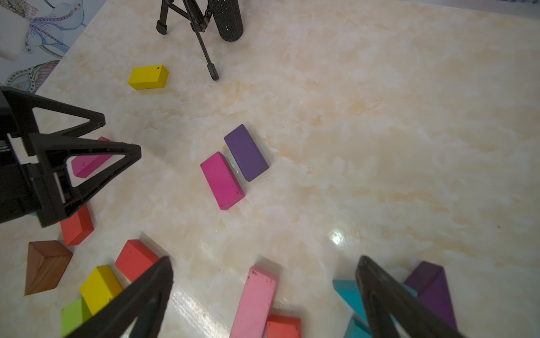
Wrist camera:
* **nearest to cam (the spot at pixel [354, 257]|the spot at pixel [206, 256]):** the spot at pixel [354, 257]
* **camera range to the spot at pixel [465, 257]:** 16.1 cm
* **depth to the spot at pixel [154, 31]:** 35.9 cm
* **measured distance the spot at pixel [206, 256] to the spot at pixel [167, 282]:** 13.1 cm
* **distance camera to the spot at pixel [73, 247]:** 26.2 cm
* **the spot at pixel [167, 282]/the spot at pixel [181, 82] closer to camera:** the spot at pixel [167, 282]
